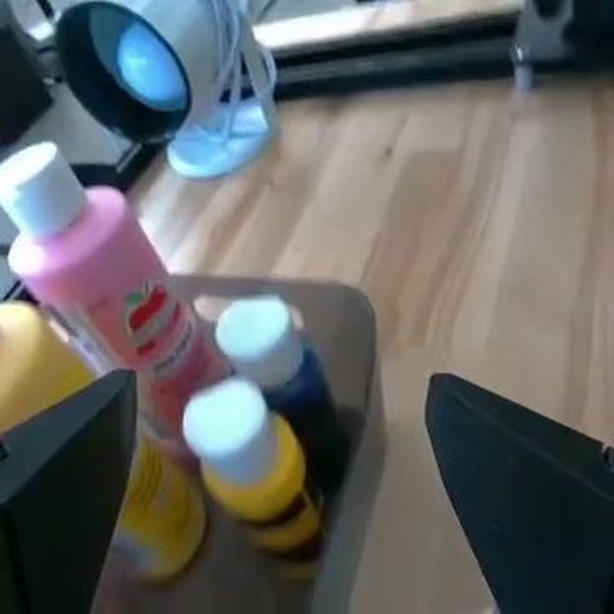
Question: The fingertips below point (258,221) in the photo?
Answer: yes

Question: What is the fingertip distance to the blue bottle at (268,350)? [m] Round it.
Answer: 0.08 m

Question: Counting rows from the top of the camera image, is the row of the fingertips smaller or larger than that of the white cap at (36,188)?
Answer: larger

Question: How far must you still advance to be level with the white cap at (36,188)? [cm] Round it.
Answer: 9 cm

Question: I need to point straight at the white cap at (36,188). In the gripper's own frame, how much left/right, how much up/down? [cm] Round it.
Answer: 8 cm left, then 3 cm up

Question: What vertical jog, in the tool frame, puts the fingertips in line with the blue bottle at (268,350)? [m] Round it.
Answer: 0.02 m down

